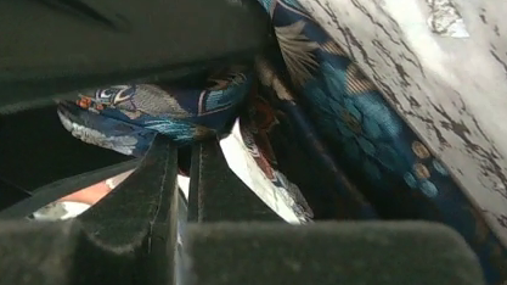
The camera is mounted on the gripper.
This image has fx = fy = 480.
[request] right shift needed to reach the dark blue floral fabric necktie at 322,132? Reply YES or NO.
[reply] YES.
